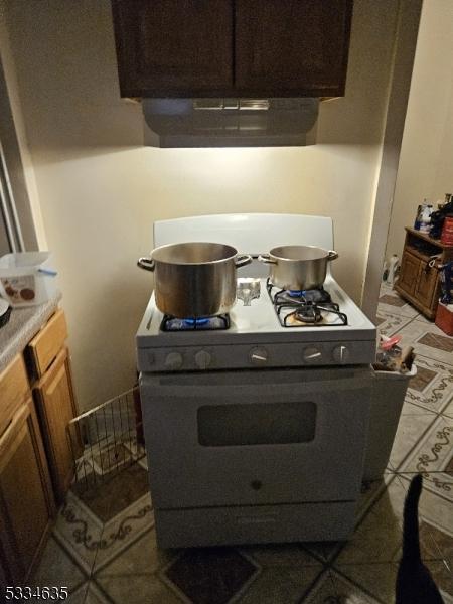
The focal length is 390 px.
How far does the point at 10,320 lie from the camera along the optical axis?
48.9 inches

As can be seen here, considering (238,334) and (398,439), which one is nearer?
(238,334)

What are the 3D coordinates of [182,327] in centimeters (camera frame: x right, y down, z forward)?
(-13, 8, 115)

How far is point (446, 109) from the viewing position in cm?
332

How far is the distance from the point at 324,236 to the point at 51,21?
4.11ft

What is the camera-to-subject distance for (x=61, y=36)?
139 cm

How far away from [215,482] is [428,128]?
345 cm

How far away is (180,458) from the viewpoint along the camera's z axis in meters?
1.21

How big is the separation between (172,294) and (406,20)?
128cm

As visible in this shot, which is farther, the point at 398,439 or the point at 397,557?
the point at 398,439

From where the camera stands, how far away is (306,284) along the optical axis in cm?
133

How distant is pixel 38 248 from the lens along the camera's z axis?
1.57m

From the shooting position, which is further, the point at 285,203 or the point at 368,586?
the point at 285,203

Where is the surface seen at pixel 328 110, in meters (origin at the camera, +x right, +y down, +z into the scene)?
(0.40, -0.75, 1.53)

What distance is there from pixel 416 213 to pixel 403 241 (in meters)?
0.28

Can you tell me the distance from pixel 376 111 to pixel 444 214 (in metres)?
1.74

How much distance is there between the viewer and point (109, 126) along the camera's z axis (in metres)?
1.50

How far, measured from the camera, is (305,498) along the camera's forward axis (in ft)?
4.21

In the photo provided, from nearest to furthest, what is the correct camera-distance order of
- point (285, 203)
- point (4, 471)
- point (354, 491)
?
point (4, 471)
point (354, 491)
point (285, 203)

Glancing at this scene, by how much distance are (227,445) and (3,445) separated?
635 mm

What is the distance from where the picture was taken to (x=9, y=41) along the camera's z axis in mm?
1377

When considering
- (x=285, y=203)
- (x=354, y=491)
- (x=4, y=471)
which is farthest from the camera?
(x=285, y=203)

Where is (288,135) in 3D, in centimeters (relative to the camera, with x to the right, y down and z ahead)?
(20, -55, 130)
